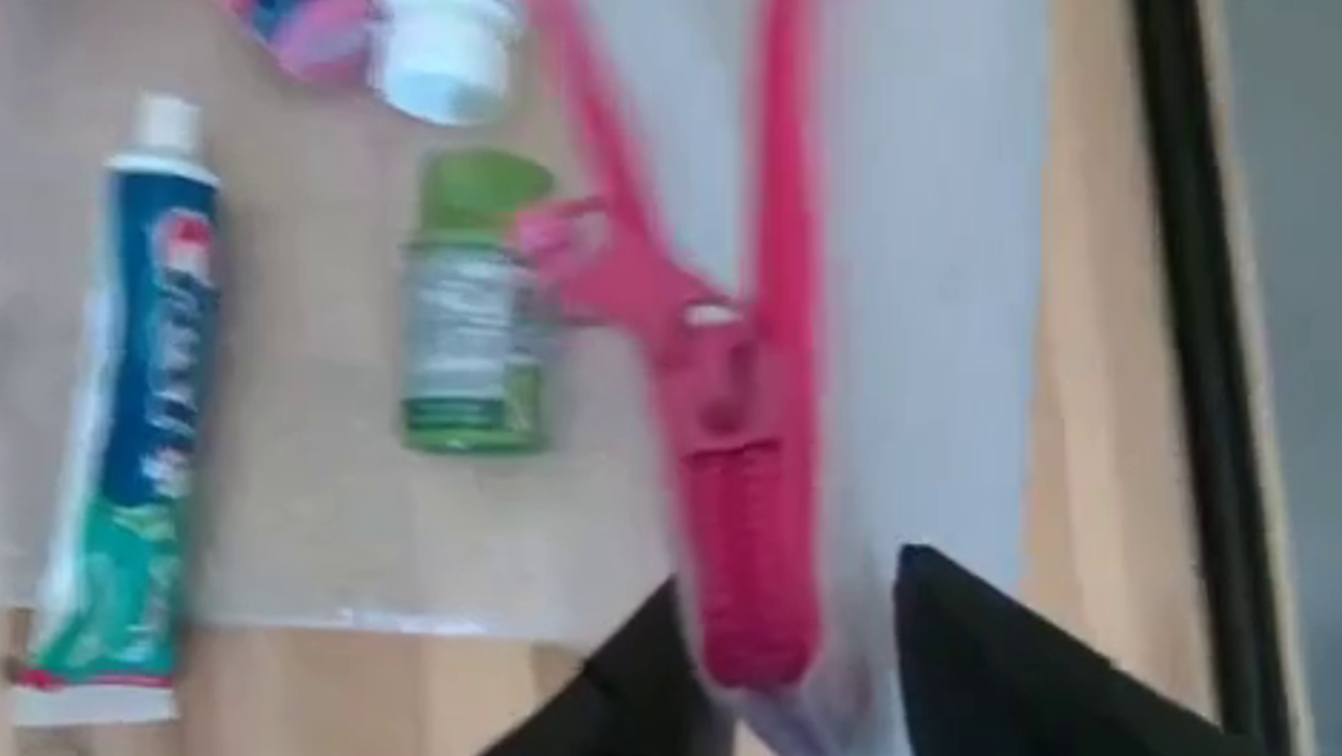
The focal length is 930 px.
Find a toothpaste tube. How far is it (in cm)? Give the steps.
Position in the image: (92, 677)
Opposite edges: (91, 723), (155, 96)
Span in the image = √((155 − 91)² + (723 − 96)²) = 630 px
Physical span ≈ 20.5 cm
Distance = focal length × physical span / span in the image = 930 × 20.5 / 630 = 30.3 cm
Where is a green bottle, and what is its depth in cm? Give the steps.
Position in the image: (479, 322)
Opposite edges: (475, 452), (482, 151)
Span in the image = √((482 − 475)² + (452 − 151)²) = 301 px
Physical span ≈ 9.8 cm
Distance = focal length × physical span / span in the image = 930 × 9.8 / 301 = 30.3 cm
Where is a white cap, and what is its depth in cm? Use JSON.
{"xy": [167, 136], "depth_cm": 30.3}
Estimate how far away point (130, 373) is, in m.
0.288
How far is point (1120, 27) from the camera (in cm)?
39.7
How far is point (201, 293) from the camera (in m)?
0.301
